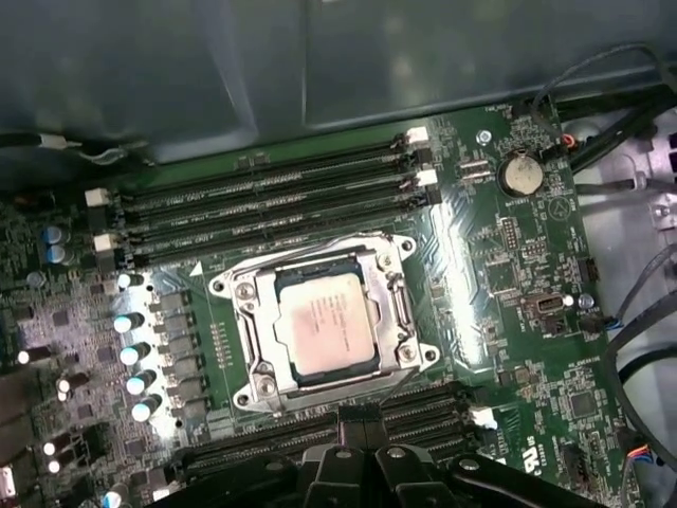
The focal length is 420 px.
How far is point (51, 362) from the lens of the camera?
0.194 meters

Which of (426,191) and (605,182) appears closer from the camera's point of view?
(426,191)

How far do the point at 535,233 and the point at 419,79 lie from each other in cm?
10.2

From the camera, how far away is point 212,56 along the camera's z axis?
0.125m

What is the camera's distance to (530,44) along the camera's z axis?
162 millimetres

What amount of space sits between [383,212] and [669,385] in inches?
7.60

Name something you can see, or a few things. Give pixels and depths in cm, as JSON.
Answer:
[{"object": "cpu cover", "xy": [402, 311], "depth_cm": 20.3}]

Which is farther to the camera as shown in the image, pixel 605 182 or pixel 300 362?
pixel 605 182

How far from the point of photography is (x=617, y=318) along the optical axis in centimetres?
19.3

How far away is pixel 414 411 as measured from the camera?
8.08 inches

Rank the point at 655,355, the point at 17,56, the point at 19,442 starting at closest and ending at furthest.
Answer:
1. the point at 17,56
2. the point at 19,442
3. the point at 655,355

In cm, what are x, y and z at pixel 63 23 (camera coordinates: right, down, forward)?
(-6.5, -5.6, 9.9)

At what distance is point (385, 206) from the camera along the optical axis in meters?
0.207

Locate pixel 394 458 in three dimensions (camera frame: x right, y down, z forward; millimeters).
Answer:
(15, 53, 110)

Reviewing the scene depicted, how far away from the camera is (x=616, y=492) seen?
8.52 inches

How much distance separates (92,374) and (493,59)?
0.739 feet

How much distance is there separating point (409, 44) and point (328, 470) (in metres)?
0.133

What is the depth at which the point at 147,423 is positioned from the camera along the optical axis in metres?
0.197
